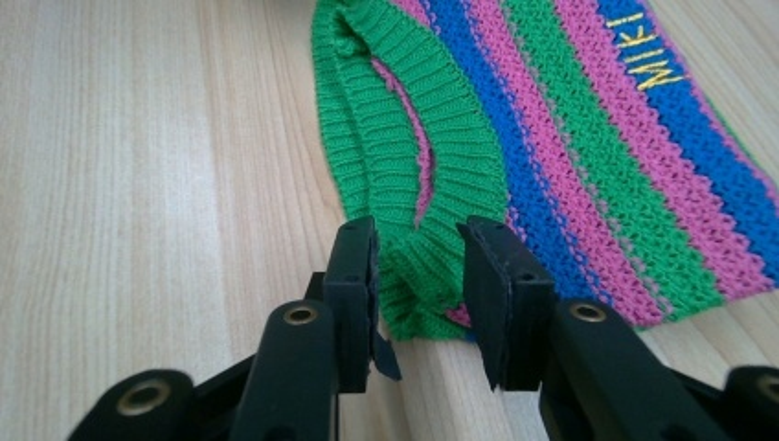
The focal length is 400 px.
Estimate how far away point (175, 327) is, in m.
0.12
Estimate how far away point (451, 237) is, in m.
0.10
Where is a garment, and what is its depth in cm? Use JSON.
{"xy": [515, 111], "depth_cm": 13.4}
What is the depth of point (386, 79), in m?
0.15
